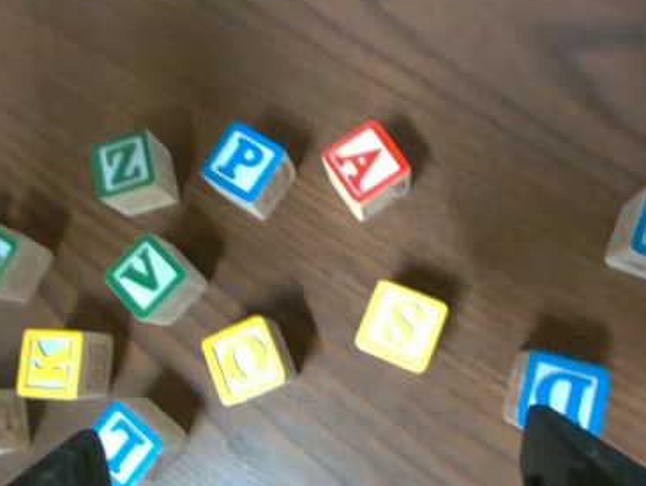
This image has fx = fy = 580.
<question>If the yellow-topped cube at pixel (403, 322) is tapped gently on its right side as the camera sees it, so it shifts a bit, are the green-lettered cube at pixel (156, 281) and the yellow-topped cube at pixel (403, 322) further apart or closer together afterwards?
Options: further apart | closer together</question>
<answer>closer together</answer>
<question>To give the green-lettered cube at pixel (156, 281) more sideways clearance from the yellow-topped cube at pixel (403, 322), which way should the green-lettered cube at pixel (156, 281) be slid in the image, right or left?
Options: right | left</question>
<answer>left</answer>
